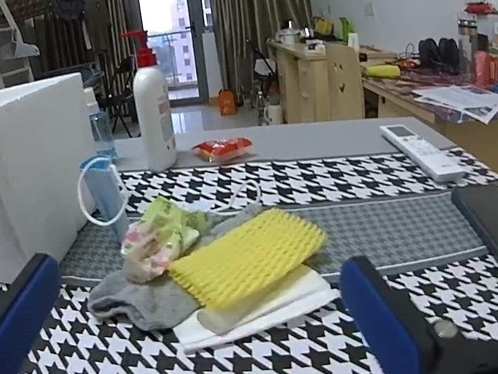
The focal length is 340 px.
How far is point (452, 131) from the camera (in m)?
0.568
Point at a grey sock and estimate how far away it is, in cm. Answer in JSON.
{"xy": [139, 295], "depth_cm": 23.3}
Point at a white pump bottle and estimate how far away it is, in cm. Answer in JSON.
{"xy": [154, 111], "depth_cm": 45.3}
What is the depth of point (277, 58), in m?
2.920
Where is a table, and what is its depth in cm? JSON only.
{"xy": [254, 369], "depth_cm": 17.8}
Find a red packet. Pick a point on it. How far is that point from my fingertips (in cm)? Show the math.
Where the fingertips would meet: pixel (202, 254), depth ≈ 12.9 cm
Red packet: pixel (221, 148), depth ≈ 47.6 cm
Ahead = object depth − fingertip depth = 47.6 − 12.9 = 34.7 cm
Right of the fingertips ≈ 3.0 cm
Down from the fingertips ≈ -5.5 cm
Straight-line distance = √(ahead² + right² + down²) = √(34.7² + 3.0² + (-5.5)²) = 35.3 cm
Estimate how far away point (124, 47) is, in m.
3.805
